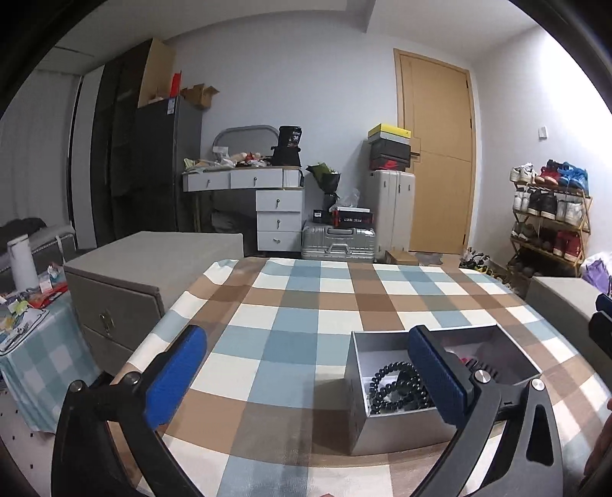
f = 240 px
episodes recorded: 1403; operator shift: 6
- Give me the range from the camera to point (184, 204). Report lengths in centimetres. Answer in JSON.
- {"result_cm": 174}
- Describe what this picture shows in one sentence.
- A black gripper with blue pads reaches over a checkered table holding an open grey box of dark beaded items, in a room with cabinets, a white dressing table, a wooden door and a shoe rack.
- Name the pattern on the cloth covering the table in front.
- Checks in blue, brown and white
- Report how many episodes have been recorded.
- 1403 episodes
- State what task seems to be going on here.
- The gripper seems to be picking up or placing beaded items in an open box.
